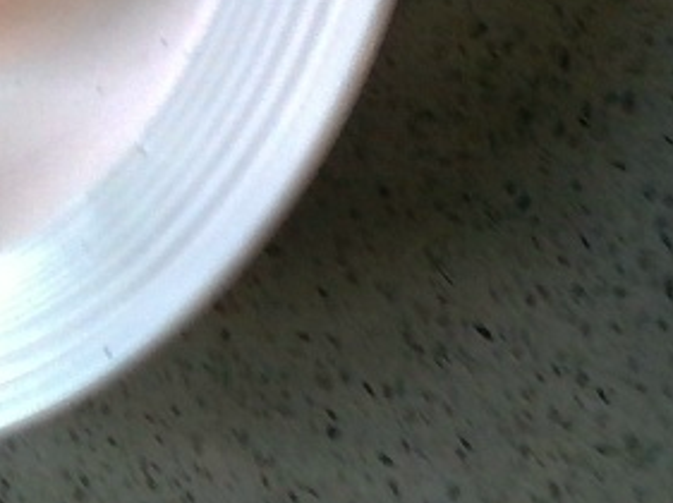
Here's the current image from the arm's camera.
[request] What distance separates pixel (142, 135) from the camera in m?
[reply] 0.151 m
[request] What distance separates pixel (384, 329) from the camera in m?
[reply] 0.170 m
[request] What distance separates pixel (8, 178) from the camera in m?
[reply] 0.182 m
